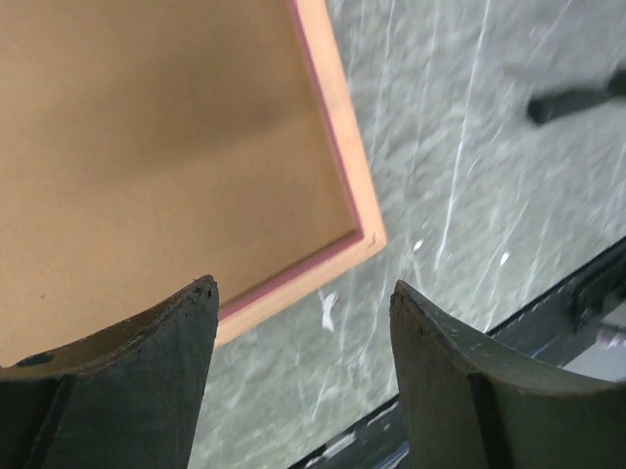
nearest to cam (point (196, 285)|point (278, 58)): point (196, 285)
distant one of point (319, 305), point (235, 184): point (319, 305)
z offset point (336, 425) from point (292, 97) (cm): 12.2
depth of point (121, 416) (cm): 7.6
